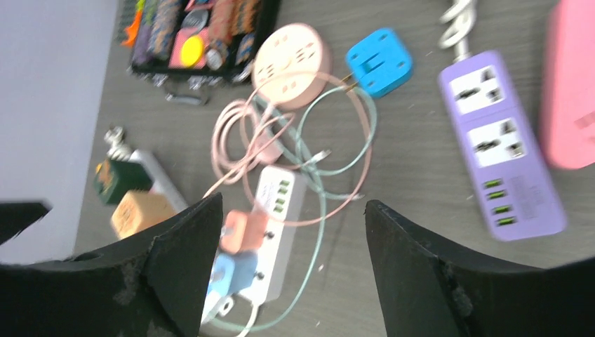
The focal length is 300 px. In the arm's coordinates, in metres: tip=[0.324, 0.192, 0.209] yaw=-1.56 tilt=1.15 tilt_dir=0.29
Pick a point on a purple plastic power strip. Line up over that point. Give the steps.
Purple plastic power strip: pixel (515, 191)
Going straight down, the gripper lands at: (395, 216)
Offset right in the image ≈ 0.102 m
Offset up in the image ≈ 0.018 m
Image right, in the arm's axes = (cos(yaw), sin(yaw)) = (cos(-1.56), sin(-1.56)) = (0.011, -1.000)
Image up, in the arm's axes = (-sin(yaw), cos(yaw)) = (1.000, 0.011)
Move = offset right × image right + offset up × image up = 0.102 × (0.011, -1.000) + 0.018 × (1.000, 0.011) = (0.019, -0.102) m
Target = tip + move = (0.324, 0.192) + (0.019, -0.102) = (0.343, 0.090) m
Distance to move = √(0.019² + (-0.102)²) = 0.104 m
Lined up to begin with (within 0.02 m)? 0.104 ≥ 0.02, so no
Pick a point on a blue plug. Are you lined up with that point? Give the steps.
Blue plug: pixel (379, 59)
Going straight down, the gripper lands at: (395, 216)
Offset right in the image ≈ -0.002 m
Offset up in the image ≈ 0.166 m
Image right, in the arm's axes = (cos(yaw), sin(yaw)) = (cos(-1.56), sin(-1.56)) = (0.011, -1.000)
Image up, in the arm's axes = (-sin(yaw), cos(yaw)) = (1.000, 0.011)
Move = offset right × image right + offset up × image up = -0.002 × (0.011, -1.000) + 0.166 × (1.000, 0.011) = (0.166, 0.004) m
Target = tip + move = (0.324, 0.192) + (0.166, 0.004) = (0.490, 0.196) m
Distance to move = √(0.166² + 0.004²) = 0.166 m
Lined up (within 0.02 m)? 0.166 ≥ 0.02, so no
